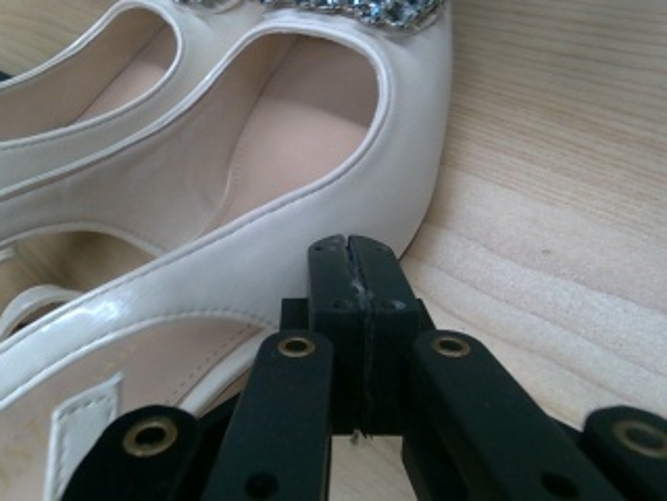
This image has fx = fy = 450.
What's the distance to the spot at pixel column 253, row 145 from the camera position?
174 mm.
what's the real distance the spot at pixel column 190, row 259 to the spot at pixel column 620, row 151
117 mm.
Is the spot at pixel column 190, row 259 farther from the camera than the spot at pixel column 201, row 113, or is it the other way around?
The spot at pixel column 201, row 113.
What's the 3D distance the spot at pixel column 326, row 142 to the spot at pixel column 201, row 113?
44 mm.
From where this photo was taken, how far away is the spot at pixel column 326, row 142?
163 mm.
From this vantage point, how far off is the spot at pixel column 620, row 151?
128 mm.
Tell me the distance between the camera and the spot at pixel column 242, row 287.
96 mm.
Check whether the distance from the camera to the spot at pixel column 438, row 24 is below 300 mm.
Yes.
